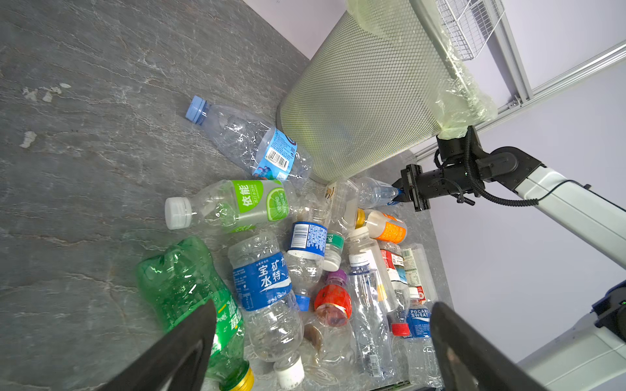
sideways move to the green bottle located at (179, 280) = 0.121 metres to the left
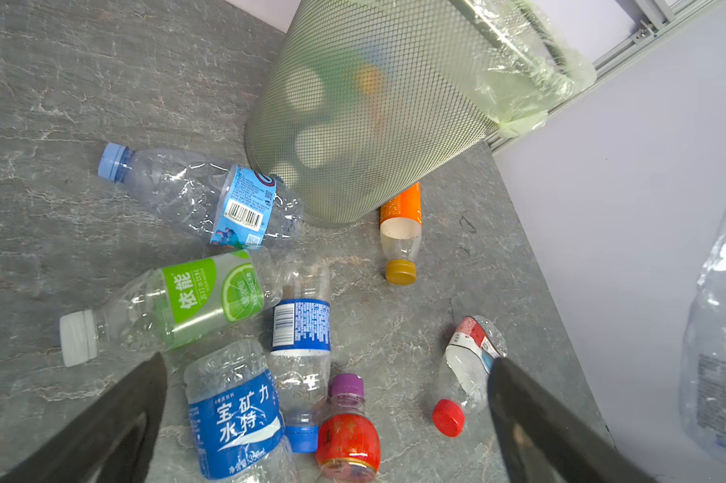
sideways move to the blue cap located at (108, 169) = 0.184 metres to the left
